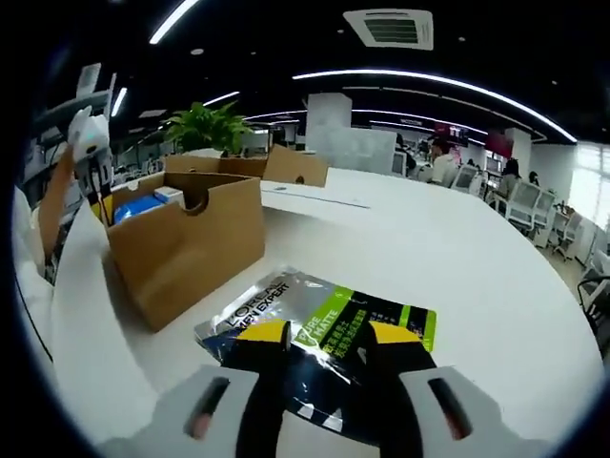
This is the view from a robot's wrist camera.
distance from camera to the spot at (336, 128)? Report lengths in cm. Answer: 106.7 cm
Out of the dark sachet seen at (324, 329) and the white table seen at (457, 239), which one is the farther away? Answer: the white table
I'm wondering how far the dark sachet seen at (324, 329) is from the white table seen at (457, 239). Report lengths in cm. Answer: 29.9 cm
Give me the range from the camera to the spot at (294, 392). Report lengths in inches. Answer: 3.3 in
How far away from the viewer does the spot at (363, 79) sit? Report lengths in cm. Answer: 332.6 cm
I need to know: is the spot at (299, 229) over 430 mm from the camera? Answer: nope
